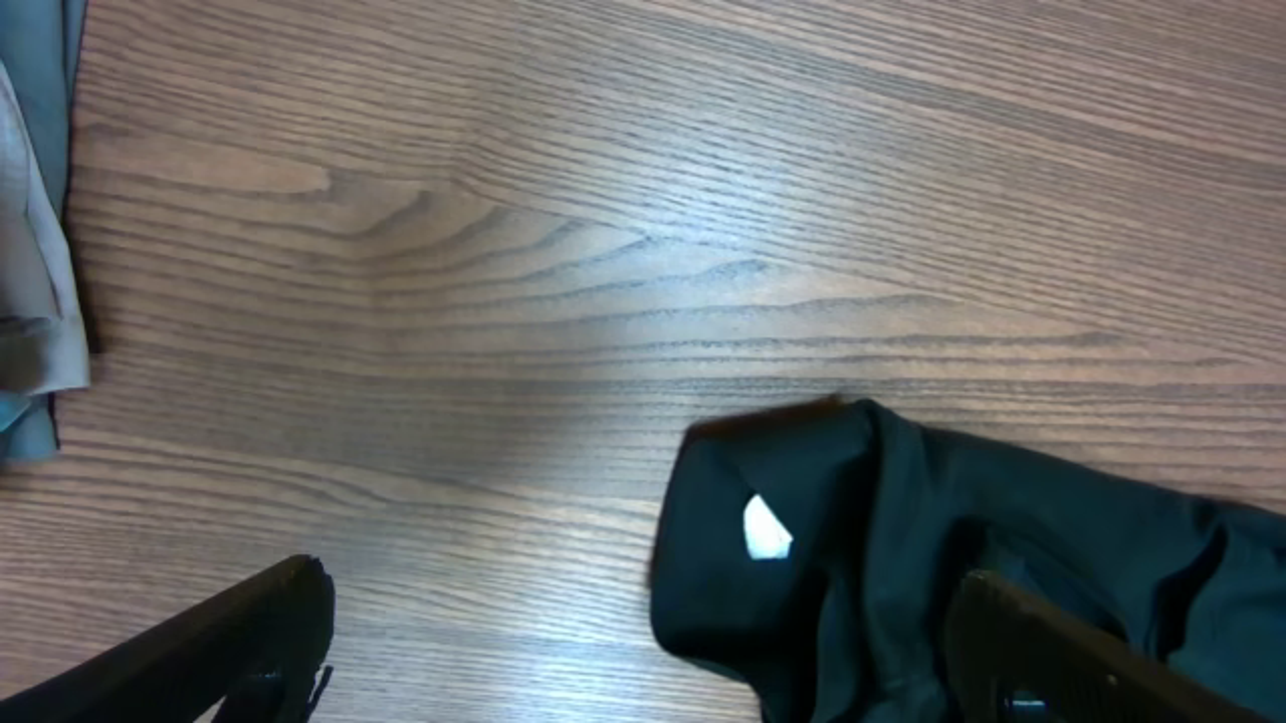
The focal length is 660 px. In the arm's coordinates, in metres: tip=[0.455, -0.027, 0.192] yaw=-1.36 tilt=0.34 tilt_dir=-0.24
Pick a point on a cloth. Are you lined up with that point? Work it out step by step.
Cloth: pixel (909, 505)
Going straight down, the gripper lands at: (575, 374)
Gap right in the picture ≈ 0.157 m
Gap up in the picture ≈ -0.064 m
Picture right, in the arm's axes = (cos(yaw), sin(yaw)) = (cos(-1.36), sin(-1.36)) = (0.209, -0.978)
Picture up, in the arm's axes = (-sin(yaw), cos(yaw)) = (0.978, 0.209)
Move = gap right × picture right + gap up × picture up = 0.157 × (0.209, -0.978) + (-0.064) × (0.978, 0.209) = (-0.030, -0.167) m
Target = tip + move = (0.455, -0.027) + (-0.030, -0.167) = (0.425, -0.194) m
Length of the move = √((-0.030)² + (-0.167)²) = 0.170 m
Lined up (within 0.02 m)? 0.170 ≥ 0.02, so no
